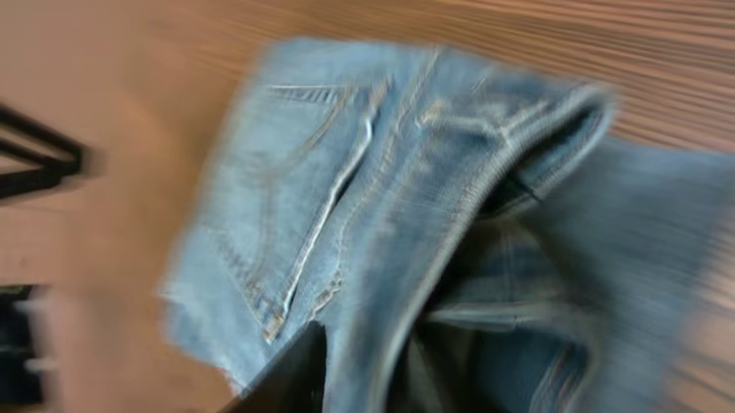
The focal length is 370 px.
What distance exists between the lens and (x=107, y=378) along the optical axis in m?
0.450

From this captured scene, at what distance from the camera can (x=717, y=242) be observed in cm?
14.6

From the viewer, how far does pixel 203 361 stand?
0.334 meters

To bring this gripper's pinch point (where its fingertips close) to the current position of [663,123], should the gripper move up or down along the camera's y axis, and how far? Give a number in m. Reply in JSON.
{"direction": "up", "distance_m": 0.071}

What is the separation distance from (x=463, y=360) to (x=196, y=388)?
26.0 cm

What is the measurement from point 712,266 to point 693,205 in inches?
0.98

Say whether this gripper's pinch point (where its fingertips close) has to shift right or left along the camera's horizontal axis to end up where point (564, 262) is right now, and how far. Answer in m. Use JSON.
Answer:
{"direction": "right", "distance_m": 0.095}

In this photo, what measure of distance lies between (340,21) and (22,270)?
2.342 ft

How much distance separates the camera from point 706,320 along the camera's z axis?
0.143 m

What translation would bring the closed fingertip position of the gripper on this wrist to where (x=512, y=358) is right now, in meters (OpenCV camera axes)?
(0.073, 0.040, 0.086)

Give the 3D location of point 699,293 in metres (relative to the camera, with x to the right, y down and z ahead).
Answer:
(0.133, 0.035, 0.146)

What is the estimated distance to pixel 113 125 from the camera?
0.619 m

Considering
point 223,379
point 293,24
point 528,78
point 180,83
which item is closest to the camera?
point 528,78

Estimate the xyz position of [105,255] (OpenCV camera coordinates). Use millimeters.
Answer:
(-374, 73, 534)

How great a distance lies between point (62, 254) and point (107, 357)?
31.1 cm

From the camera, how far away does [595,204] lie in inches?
6.81

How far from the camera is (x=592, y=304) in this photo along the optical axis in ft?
0.544

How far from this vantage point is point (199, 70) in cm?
46.2

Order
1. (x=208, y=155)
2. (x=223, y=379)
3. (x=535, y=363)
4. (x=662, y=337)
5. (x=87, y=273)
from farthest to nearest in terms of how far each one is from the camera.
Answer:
(x=87, y=273), (x=208, y=155), (x=223, y=379), (x=535, y=363), (x=662, y=337)

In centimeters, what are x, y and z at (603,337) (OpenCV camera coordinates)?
(10.4, 5.8, 16.1)

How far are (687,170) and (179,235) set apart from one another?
424mm

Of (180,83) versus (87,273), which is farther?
(87,273)

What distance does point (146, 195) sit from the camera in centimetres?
48.4

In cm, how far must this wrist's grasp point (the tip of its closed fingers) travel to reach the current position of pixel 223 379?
27.3

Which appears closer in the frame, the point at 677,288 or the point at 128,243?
the point at 677,288

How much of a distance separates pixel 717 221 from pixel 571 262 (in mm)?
55

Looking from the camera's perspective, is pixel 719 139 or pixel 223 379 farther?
pixel 223 379
